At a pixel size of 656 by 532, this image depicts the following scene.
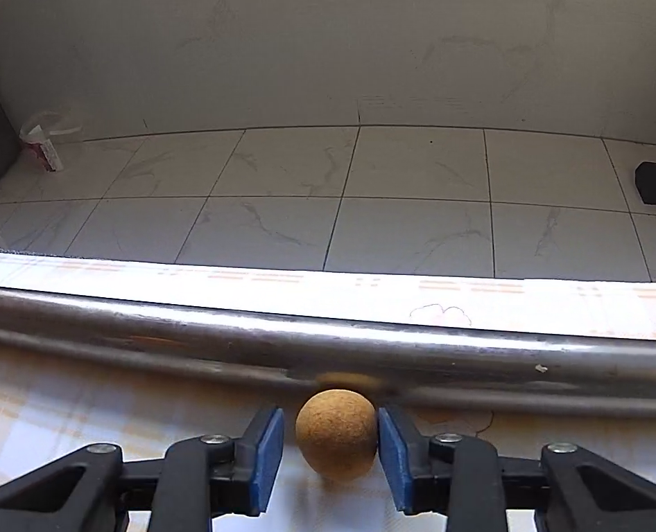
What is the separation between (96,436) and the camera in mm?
184

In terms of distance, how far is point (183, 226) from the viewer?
3.495ft

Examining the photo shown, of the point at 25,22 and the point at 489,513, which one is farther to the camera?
the point at 25,22

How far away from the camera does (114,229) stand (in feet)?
3.60

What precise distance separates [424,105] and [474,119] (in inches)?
4.88

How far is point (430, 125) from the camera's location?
119.3 cm

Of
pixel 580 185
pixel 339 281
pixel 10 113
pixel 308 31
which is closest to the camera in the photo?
pixel 339 281

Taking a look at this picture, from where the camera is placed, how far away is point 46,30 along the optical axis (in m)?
1.15

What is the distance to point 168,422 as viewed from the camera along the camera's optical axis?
0.609ft

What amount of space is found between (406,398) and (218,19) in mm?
1143

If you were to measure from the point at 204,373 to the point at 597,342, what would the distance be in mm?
143

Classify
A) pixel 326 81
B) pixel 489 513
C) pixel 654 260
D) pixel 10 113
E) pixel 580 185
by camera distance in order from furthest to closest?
pixel 10 113, pixel 326 81, pixel 580 185, pixel 654 260, pixel 489 513

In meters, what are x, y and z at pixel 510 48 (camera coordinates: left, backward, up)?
(-0.396, -1.009, 0.476)

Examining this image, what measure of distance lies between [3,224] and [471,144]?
1.21 meters

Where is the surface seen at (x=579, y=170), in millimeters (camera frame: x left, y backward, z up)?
(-551, -1032, 215)

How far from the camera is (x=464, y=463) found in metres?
0.09

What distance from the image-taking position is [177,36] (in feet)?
3.73

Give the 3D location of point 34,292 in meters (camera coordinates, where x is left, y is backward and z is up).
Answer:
(0.137, -0.214, -0.011)

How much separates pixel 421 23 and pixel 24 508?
112.9cm

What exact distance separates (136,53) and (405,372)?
127.3 cm

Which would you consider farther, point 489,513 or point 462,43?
point 462,43

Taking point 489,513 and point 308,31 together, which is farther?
point 308,31

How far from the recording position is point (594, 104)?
104.4 cm
